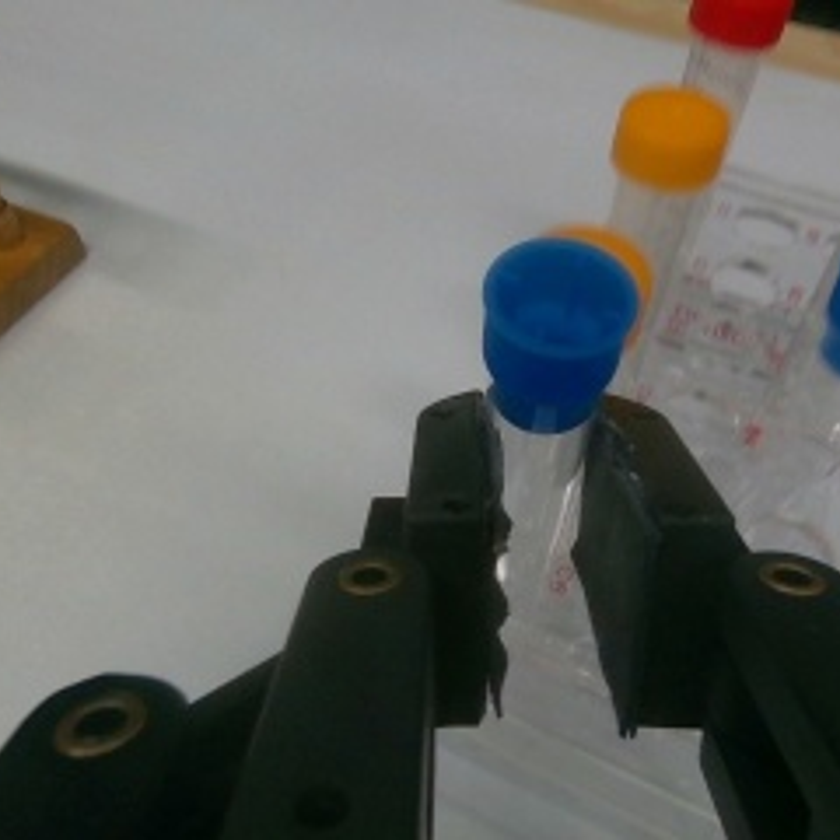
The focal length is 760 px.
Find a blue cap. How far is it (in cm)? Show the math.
Pixel: (558, 288)
Endpoints: (560, 239), (560, 428)
Apparent size = 428 - 239 = 189 px
Actual size ~ 2.1 cm
Distance from the camera = focal length * actual size / apparent size = 760 * 2.1 / 189 = 8.4 cm
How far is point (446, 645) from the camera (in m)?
0.077
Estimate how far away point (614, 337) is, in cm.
7.8
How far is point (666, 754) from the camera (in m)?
0.186
